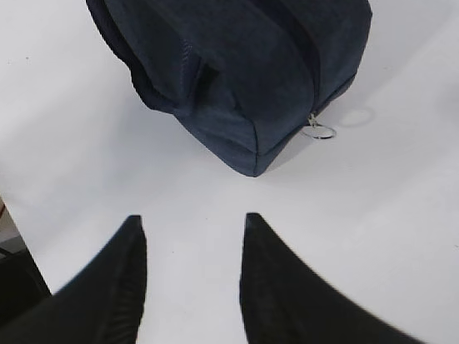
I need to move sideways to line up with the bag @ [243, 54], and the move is 34 mm right.
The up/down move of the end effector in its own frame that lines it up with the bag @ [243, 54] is 29 mm up.
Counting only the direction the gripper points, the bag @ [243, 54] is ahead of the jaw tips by 141 mm.
